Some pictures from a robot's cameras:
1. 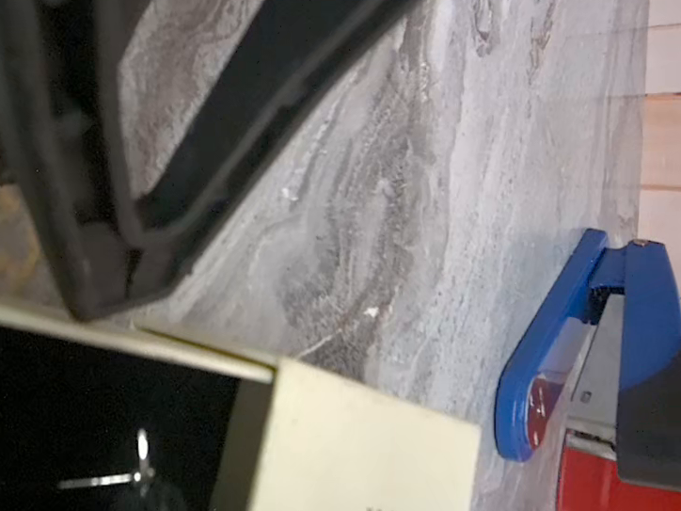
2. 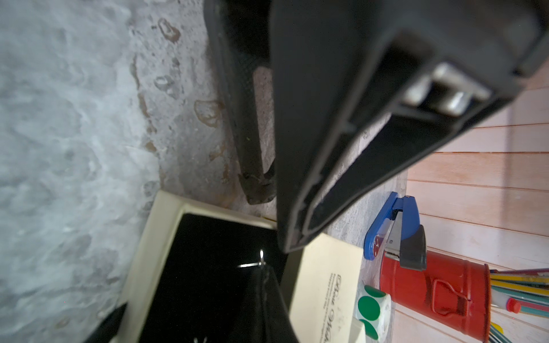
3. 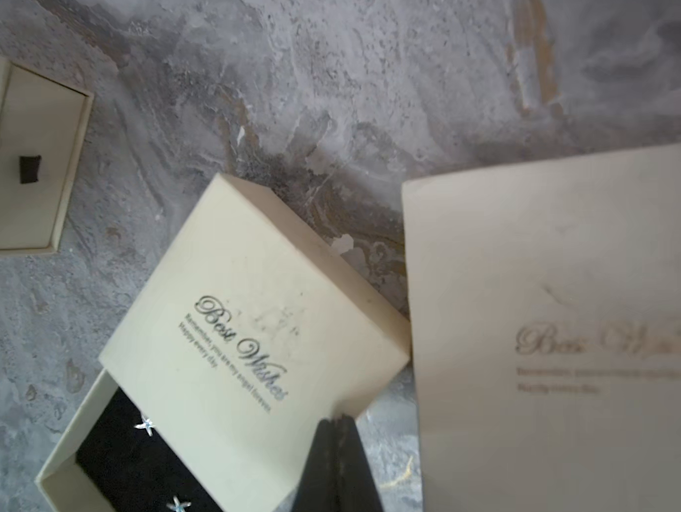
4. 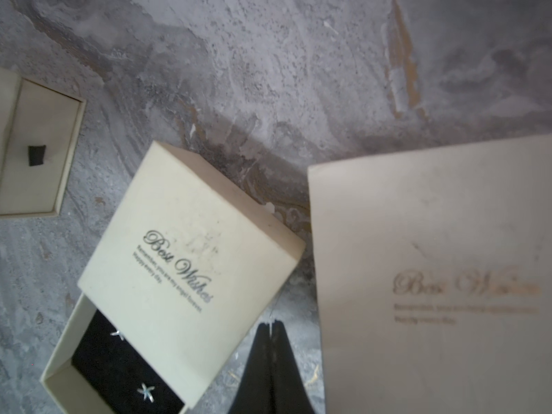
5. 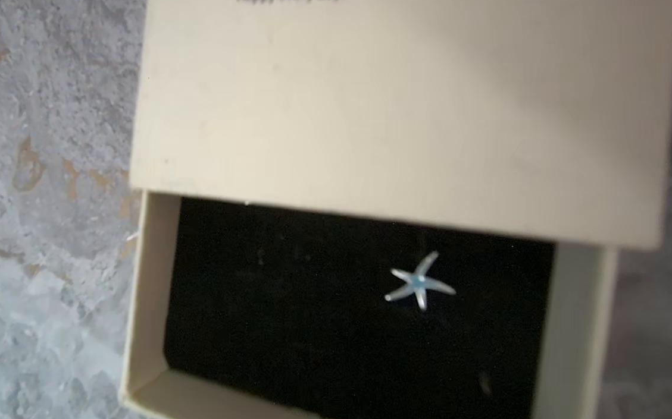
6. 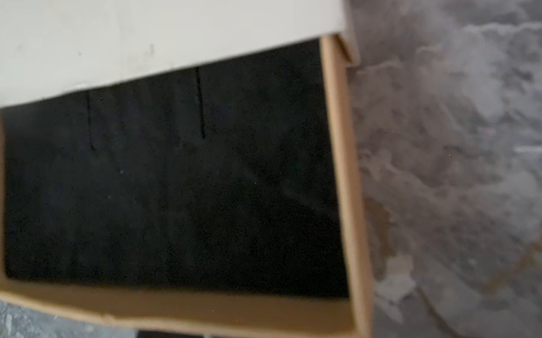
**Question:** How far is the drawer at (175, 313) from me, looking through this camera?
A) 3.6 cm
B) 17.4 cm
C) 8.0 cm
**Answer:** C)

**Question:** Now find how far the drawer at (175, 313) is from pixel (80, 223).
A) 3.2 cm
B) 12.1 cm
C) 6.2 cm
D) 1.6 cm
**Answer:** A)

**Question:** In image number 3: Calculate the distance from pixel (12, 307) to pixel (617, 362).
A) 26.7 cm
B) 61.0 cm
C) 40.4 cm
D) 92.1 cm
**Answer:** A)

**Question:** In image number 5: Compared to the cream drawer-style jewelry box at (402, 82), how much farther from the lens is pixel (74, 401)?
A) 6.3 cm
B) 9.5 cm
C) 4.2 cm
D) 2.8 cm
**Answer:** C)

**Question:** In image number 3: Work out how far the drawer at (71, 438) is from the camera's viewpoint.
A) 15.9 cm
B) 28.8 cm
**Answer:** A)

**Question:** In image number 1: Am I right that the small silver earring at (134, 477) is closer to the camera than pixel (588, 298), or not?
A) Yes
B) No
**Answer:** A)

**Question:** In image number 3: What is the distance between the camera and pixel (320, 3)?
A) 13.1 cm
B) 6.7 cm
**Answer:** A)

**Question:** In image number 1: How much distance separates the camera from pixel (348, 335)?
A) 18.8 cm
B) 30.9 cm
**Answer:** A)

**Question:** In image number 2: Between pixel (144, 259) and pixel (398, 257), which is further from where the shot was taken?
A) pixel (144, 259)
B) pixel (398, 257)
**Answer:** B)

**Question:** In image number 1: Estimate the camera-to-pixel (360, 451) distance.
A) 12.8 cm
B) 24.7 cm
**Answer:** A)

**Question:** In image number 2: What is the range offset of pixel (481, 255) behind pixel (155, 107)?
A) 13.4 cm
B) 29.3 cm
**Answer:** B)

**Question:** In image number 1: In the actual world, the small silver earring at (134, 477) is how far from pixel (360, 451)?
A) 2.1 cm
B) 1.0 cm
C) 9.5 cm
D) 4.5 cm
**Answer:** D)

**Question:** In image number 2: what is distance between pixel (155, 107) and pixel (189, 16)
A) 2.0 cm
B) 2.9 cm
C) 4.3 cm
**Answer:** C)

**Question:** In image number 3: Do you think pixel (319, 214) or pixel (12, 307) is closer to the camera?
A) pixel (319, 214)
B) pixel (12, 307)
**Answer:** A)

